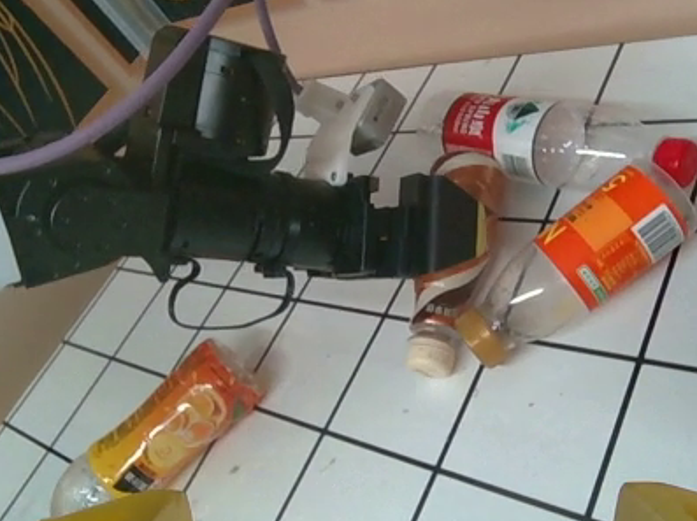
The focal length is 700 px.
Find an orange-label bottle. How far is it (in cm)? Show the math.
Position in the image: (627, 225)
Endpoints: (563, 275), (667, 195)
Span in pixels = √((667 - 563)² + (275 - 195)²) = 131 px
Physical span ≈ 7.6 cm
Depth = focal length × physical span / span in pixels = 700 × 7.6 / 131 = 40.6 cm
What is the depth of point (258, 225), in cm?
38.8
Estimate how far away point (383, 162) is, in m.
0.66
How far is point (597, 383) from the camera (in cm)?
41.7
